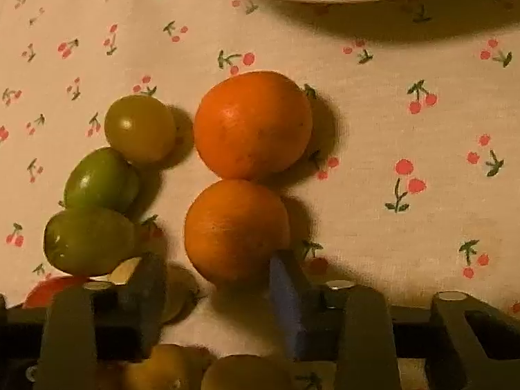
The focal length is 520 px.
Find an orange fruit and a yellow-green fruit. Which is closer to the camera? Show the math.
Orange fruit: at (254, 124), depth ≈ 16.9 cm
Yellow-green fruit: at (238, 377), depth ≈ 14.5 cm
Compare the depths: 14.5 < 16.9
Closer to the camera: yellow-green fruit
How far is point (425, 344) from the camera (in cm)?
8.6
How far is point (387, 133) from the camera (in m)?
0.177
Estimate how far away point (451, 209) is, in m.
0.156
